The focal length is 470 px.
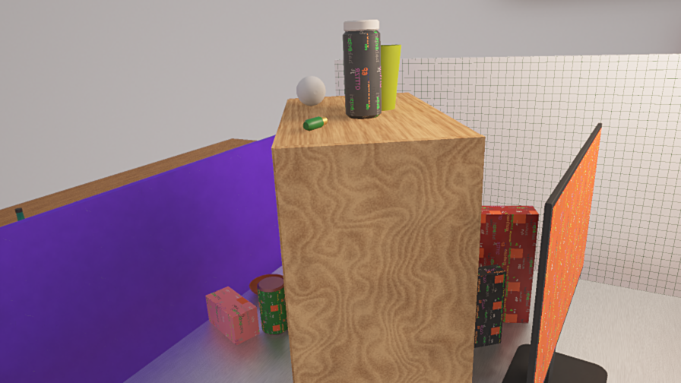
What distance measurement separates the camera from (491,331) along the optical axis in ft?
3.340

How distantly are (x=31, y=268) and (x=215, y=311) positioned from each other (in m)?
0.389

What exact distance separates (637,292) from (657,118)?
0.445m

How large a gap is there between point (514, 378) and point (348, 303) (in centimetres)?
46.1

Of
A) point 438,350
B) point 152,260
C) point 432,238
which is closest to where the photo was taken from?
point 432,238

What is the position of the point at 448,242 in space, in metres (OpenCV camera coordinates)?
(0.148, 0.070, 0.643)

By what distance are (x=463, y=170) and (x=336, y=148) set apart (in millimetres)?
168

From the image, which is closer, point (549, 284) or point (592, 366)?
point (549, 284)

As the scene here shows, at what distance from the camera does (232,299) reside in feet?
3.660

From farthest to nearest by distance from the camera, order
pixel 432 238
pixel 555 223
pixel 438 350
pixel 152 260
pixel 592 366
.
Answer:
pixel 152 260 → pixel 592 366 → pixel 438 350 → pixel 432 238 → pixel 555 223

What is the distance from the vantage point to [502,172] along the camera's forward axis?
55.95 inches

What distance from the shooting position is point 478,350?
1014 millimetres

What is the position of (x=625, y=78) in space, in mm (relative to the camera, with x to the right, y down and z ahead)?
(727, -288, 1200)

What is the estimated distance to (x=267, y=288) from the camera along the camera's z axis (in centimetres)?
106.4

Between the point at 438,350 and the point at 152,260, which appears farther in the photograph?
the point at 152,260

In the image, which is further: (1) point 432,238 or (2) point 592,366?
(2) point 592,366

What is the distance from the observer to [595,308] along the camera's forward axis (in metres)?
1.143

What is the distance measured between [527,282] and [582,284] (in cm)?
29.1

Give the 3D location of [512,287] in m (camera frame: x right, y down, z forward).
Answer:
(0.393, 0.220, 1.074)

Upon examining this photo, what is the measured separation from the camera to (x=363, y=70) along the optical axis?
0.731 m

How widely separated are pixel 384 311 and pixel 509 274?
507 mm

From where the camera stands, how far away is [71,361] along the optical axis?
104.6 cm

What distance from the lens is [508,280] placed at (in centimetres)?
106.9
